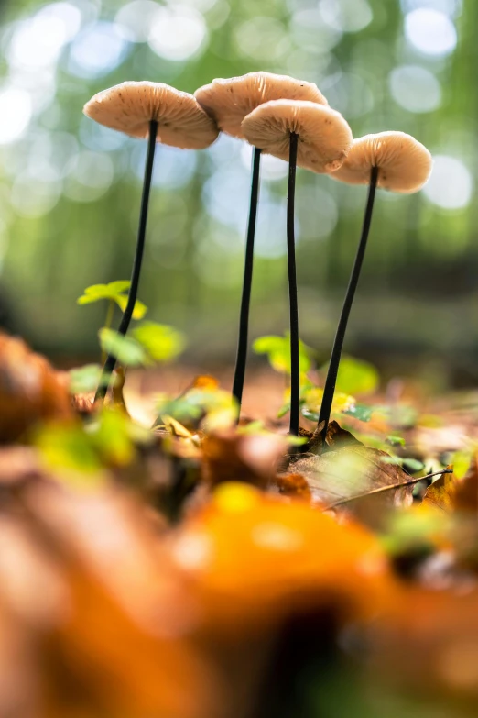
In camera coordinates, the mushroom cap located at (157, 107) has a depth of 8.1 in.
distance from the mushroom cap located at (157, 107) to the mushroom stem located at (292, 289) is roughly 2.7 in
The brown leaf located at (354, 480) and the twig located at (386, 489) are 0.6 in apart.
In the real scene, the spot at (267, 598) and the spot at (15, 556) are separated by 1.4 in, point to point.
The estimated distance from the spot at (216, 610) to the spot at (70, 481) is 1.1 in.
